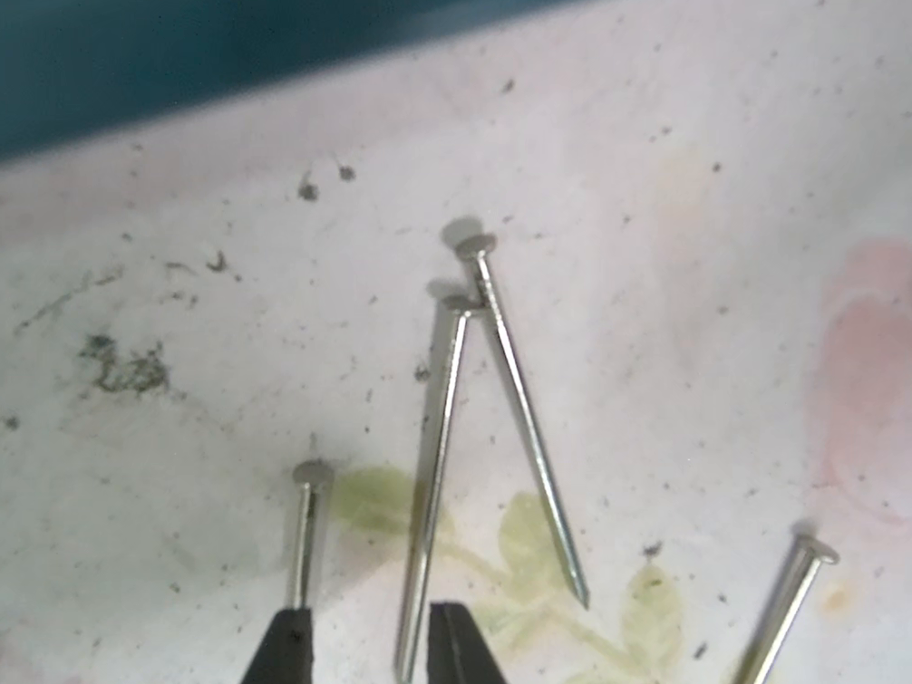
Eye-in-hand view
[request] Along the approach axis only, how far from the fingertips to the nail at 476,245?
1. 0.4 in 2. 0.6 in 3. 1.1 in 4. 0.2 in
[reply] 3. 1.1 in
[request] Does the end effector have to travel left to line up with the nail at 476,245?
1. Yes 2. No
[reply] 2. No
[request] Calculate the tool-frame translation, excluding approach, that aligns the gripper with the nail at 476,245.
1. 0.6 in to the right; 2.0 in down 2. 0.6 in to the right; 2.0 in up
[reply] 2. 0.6 in to the right; 2.0 in up
